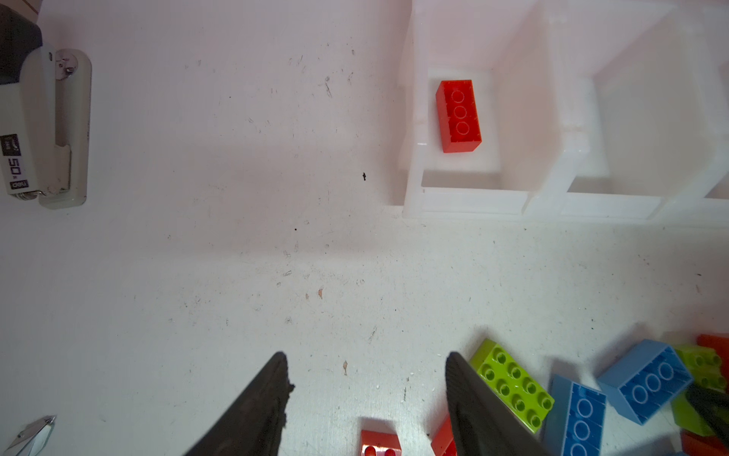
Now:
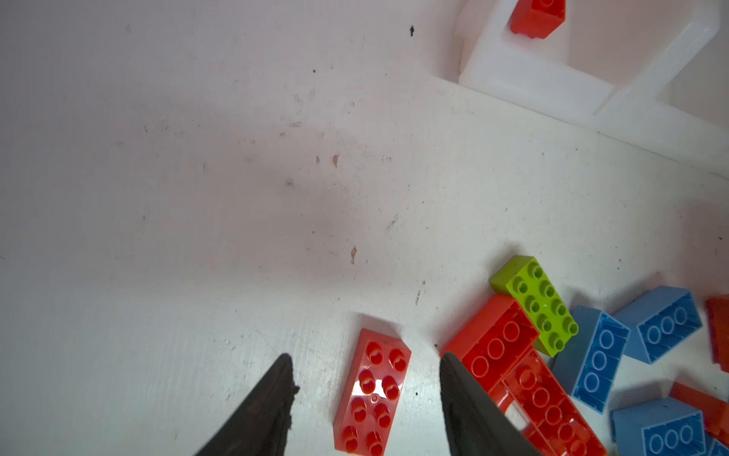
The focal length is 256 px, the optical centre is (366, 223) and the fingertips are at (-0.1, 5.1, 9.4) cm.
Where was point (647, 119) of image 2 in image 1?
[571, 203]
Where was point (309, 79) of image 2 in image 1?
[292, 236]
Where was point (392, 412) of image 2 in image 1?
out of view
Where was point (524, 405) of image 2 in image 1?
out of view
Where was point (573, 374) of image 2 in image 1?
[559, 448]
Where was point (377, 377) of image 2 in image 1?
out of view
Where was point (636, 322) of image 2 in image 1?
[617, 385]
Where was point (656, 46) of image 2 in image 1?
[548, 163]
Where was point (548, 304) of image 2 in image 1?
[519, 385]
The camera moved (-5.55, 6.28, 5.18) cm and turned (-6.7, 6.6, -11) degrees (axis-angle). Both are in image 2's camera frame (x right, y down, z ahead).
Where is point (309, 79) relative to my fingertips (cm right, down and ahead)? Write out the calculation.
In image 1: (292, 236)
Lens distortion: small, but non-square pixels can throw off triangulation
Estimated depth ~ 18.2 cm
Right of the camera ~ -4.1 cm
Down from the camera ~ -9.5 cm
Offset = (right, down, depth) - fingertips = (-4.1, -9.5, 18.2) - (-0.1, 5.1, 9.4) = (-4.0, -14.6, 8.8) cm
Between the fingers? no
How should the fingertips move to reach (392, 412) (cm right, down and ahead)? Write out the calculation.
In image 1: out of view, so can't triangulate
Estimated depth ~ 16.2 cm
Right of the camera ~ 1.6 cm
Down from the camera ~ 11.2 cm
Offset = (right, down, depth) - fingertips = (1.6, 11.2, 16.2) - (-0.1, 5.1, 9.4) = (1.7, 6.1, 6.8) cm
Between the fingers? no
